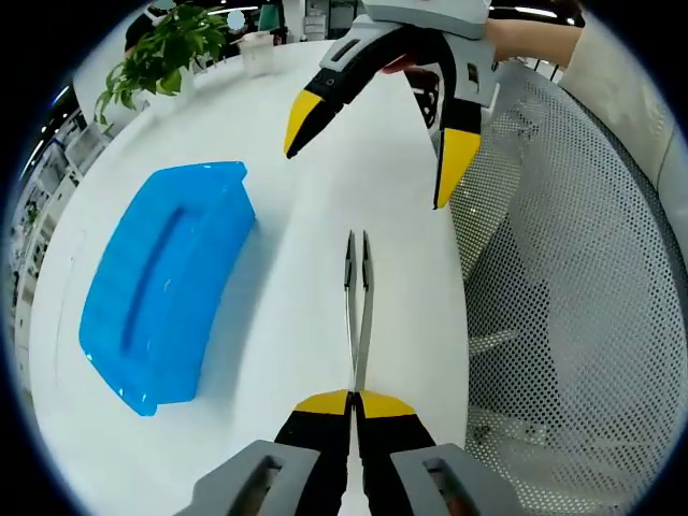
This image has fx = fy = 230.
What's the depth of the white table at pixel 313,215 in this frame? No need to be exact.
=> The white table at pixel 313,215 lies at roughly 17 centimetres from the camera.
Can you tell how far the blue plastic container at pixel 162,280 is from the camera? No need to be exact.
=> The depth of the blue plastic container at pixel 162,280 is 14 centimetres.
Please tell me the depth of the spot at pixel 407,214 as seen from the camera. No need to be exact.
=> From where the picture was taken, the spot at pixel 407,214 is about 18 centimetres away.
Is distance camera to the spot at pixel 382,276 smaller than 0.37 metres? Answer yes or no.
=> yes
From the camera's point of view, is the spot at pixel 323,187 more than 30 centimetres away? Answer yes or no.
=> no
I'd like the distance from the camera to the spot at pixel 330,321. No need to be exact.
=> From the lens, the spot at pixel 330,321 is about 14 centimetres away.
